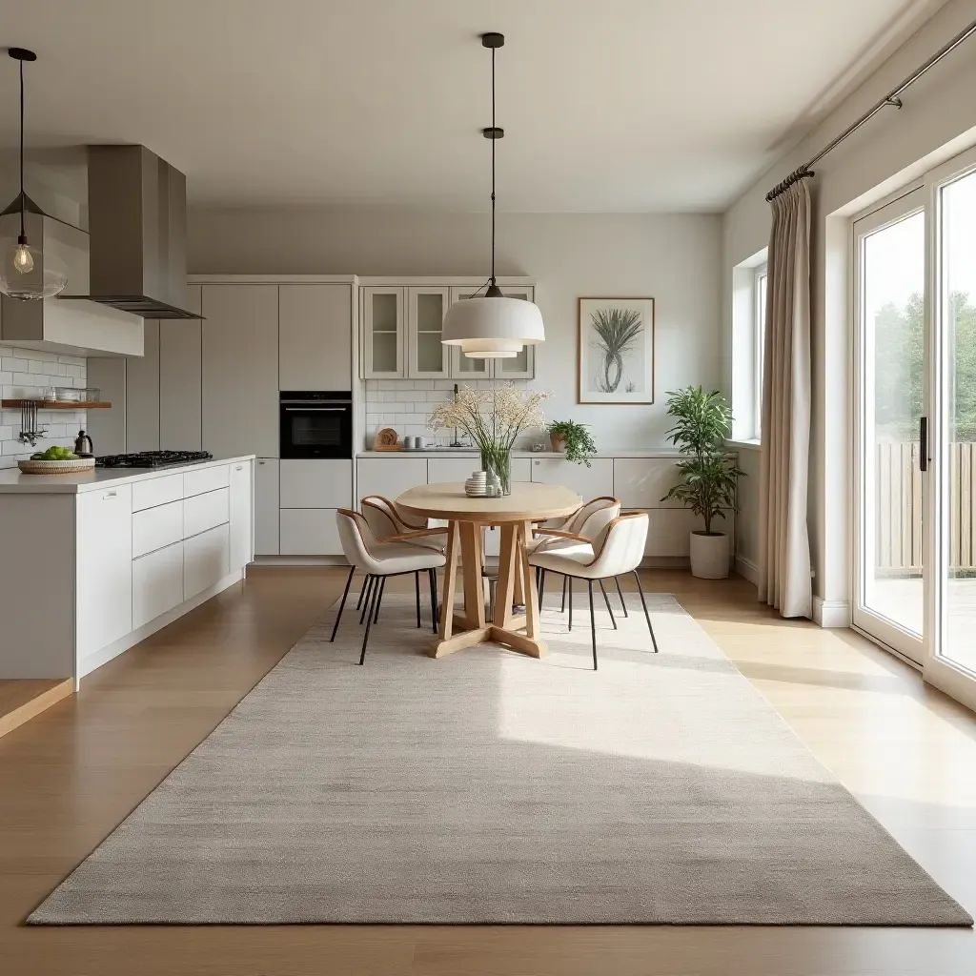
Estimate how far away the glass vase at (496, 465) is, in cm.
474.2
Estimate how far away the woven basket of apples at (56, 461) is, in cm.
463.3
